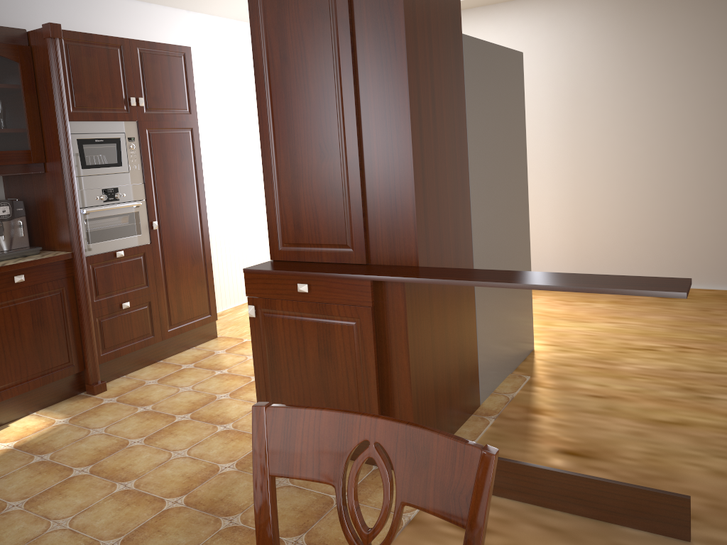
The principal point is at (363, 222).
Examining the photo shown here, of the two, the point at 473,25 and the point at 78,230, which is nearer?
the point at 78,230

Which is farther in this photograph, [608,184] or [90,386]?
[608,184]

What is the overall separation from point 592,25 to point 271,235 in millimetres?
3664

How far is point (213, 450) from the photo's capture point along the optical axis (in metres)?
2.75

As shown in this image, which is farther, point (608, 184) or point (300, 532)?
point (608, 184)

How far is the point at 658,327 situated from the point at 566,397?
1349 millimetres

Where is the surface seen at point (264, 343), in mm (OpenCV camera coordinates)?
(-423, 519, 2678)

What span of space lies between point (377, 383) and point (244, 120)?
11.9ft

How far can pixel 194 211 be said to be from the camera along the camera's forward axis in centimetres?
426

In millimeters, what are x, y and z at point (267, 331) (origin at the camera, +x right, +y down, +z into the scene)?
(-406, 462, 2650)

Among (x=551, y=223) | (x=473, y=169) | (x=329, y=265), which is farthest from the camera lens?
(x=551, y=223)

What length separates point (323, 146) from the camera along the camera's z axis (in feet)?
8.46

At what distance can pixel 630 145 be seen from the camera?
509cm

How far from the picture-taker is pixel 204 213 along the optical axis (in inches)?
171

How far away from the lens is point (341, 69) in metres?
2.49

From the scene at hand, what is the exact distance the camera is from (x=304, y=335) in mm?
2548

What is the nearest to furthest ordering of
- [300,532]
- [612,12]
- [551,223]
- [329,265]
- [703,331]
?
1. [300,532]
2. [329,265]
3. [703,331]
4. [612,12]
5. [551,223]

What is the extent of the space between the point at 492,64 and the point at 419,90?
2.86 ft

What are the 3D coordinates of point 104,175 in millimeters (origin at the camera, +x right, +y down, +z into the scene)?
(-1514, -273, 3671)

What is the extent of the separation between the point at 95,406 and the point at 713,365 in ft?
10.9

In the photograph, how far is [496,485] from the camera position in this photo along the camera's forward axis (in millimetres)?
2254

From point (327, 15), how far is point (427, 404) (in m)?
1.60

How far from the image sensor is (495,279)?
2131 mm
